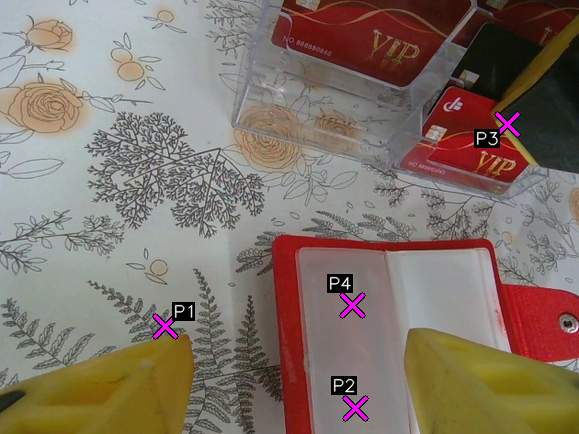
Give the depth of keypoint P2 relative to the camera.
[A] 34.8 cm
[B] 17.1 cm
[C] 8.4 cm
B
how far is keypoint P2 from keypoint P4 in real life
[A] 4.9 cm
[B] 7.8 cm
A
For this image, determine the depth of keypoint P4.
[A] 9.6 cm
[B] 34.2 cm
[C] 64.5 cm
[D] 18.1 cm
D
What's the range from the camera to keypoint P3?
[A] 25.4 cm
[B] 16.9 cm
B
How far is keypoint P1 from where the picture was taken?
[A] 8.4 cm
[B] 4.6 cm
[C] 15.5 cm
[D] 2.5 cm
C
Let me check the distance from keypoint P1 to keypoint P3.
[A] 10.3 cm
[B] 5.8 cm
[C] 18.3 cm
C
